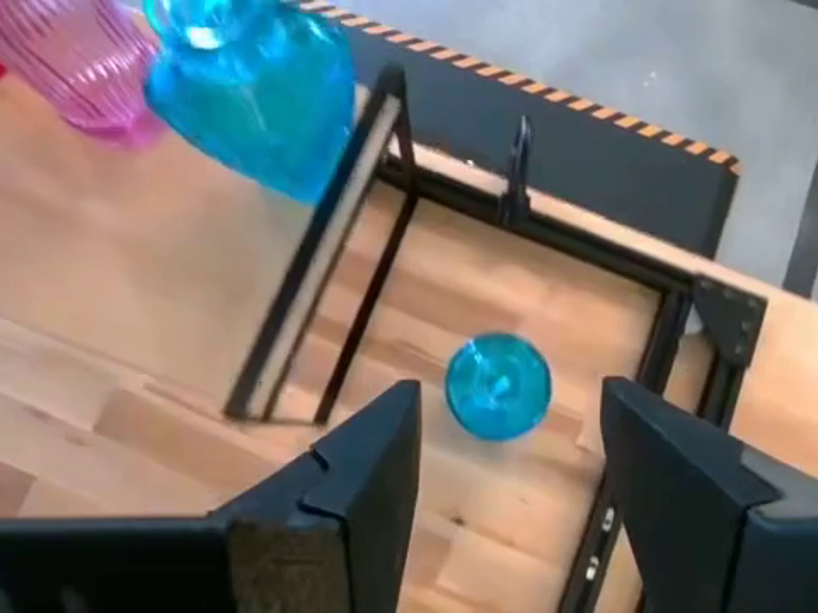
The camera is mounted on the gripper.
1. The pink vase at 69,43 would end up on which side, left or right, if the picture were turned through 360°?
Left
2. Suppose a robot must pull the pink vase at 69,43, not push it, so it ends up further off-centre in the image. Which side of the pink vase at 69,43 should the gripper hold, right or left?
Left
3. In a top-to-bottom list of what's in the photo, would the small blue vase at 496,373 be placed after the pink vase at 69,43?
Yes
